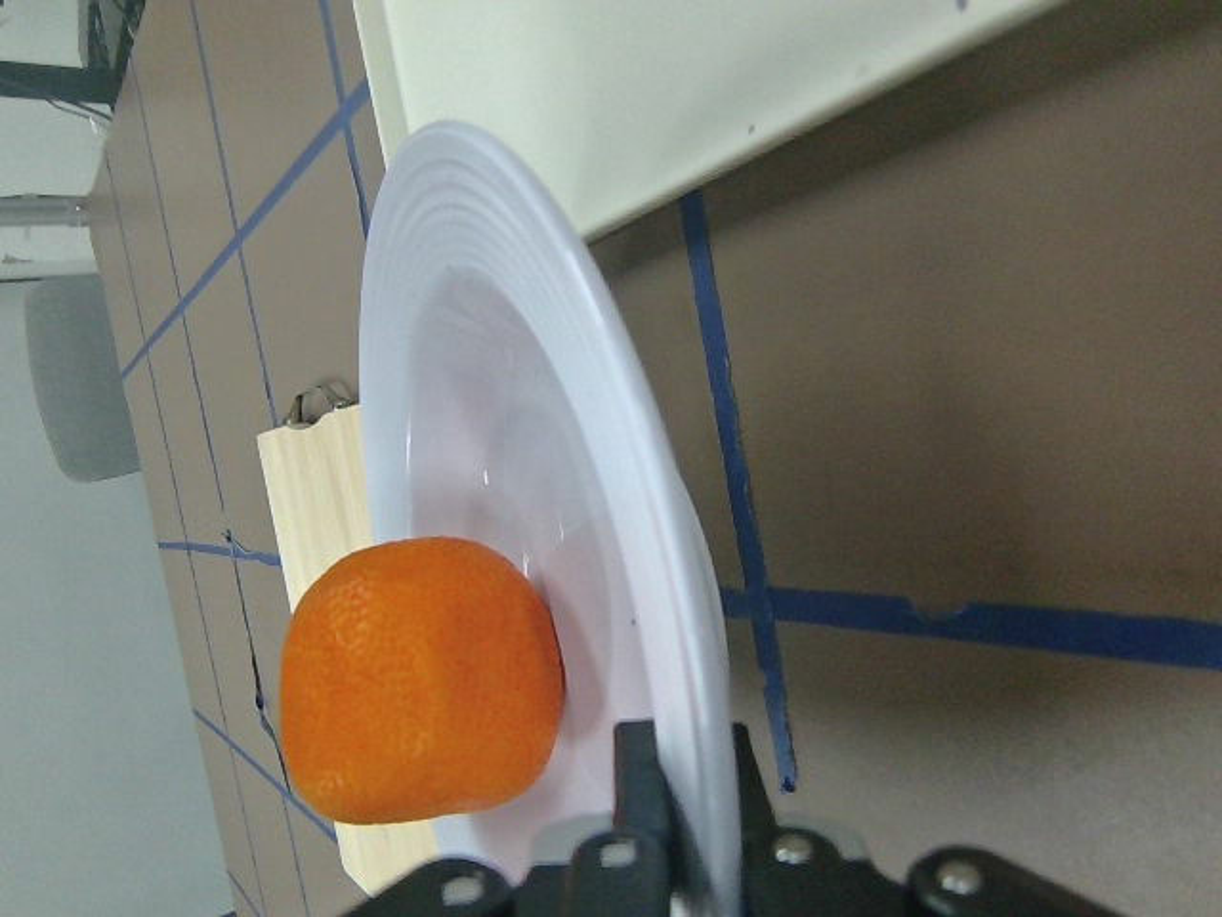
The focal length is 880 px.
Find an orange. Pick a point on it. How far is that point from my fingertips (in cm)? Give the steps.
Where the fingertips would meet: at (682, 784), depth ~ 16.0 cm
Orange: at (422, 677), depth ~ 19.9 cm
Forward = object depth - fingertip depth = 19.9 - 16.0 = 3.9 cm
Right of the fingertips ~ -5.6 cm
Down from the fingertips ~ -1.0 cm
Straight-line distance = sqrt(forward**2 + right**2 + down**2) = sqrt(3.9**2 + (-5.6)**2 + (-1.0)**2) = 6.9 cm
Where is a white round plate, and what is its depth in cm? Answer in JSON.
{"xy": [516, 438], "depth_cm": 23.5}
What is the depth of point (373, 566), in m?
0.214
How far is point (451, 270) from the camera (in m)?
0.213
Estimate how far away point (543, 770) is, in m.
0.227
